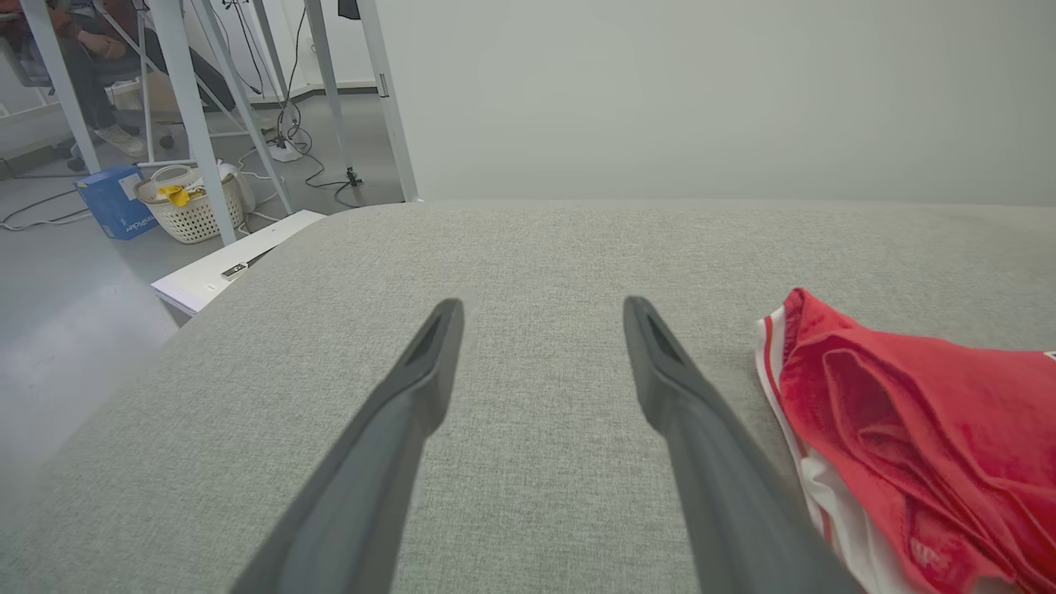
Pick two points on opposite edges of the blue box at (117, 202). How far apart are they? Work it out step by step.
Actual size ≈ 21.4 cm
Edge pixels: (104, 170), (131, 237)
Size in the image = √((131 − 104)² + (237 − 170)²) = 72 px
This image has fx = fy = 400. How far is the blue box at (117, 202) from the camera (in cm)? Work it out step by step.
Distance = focal length × actual size ÷ size in the image = 400 × 21.4 ÷ 72 = 118.9 cm
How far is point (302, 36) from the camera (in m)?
2.471
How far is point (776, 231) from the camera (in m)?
0.327
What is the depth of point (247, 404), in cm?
22.9
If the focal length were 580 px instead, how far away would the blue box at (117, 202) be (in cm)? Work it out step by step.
Distance = focal length × actual size ÷ size in the image = 580 × 21.4 ÷ 72 = 172.4 cm
